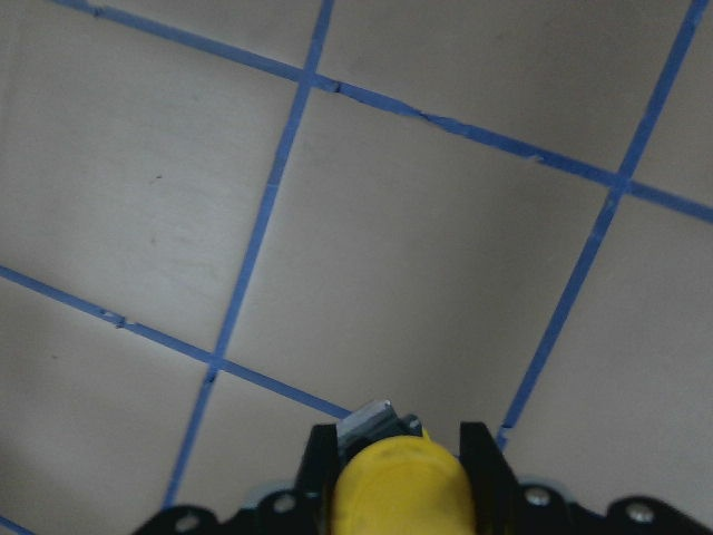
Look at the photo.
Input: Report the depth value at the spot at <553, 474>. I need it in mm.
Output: 402 mm.
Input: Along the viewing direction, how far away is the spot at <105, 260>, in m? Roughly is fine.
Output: 0.44 m.
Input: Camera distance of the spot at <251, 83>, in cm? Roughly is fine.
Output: 40 cm.
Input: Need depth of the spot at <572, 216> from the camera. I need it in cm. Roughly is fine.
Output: 37 cm.
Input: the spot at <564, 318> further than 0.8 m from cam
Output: Nope.
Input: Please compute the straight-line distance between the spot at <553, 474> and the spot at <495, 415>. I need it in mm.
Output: 64 mm.
